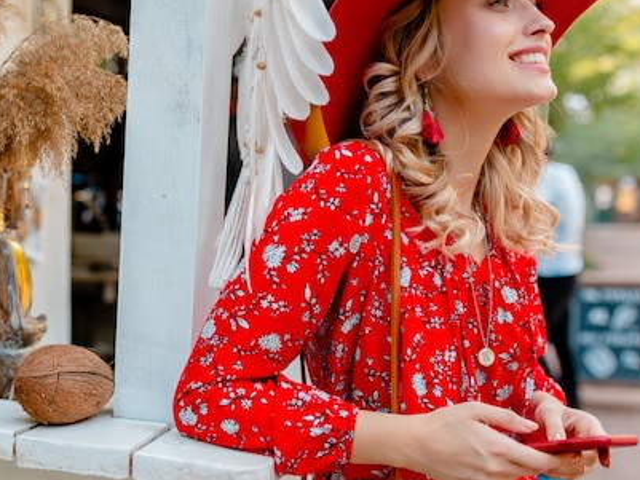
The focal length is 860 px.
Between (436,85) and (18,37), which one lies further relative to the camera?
(18,37)

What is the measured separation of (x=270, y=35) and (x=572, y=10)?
2.32 feet

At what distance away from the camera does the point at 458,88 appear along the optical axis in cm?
144

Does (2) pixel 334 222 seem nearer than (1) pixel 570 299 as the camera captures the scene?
Yes

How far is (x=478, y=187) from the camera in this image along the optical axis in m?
1.61

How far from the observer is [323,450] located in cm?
121

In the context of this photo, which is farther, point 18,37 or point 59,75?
point 18,37

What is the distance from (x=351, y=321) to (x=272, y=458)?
246 mm

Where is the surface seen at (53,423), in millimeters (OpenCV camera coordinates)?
(-416, 287, 1321)

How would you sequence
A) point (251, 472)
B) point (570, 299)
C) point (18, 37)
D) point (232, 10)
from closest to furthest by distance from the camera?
point (251, 472)
point (232, 10)
point (18, 37)
point (570, 299)

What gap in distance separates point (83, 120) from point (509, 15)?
77 centimetres

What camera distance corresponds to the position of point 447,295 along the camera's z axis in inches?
53.9

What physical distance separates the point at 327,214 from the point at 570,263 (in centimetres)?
409

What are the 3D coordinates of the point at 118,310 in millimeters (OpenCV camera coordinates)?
(-326, 114, 1375)

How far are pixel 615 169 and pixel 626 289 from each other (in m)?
40.2

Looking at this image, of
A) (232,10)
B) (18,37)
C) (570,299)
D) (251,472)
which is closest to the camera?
(251,472)

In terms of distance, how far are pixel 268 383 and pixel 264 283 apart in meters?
0.15

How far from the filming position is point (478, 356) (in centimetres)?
140

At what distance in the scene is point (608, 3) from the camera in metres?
14.8

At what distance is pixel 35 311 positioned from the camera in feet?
11.3

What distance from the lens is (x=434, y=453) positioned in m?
1.20

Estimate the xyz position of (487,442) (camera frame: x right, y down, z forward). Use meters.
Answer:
(0.23, 0.27, 1.17)

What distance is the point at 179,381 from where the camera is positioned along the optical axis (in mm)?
1265
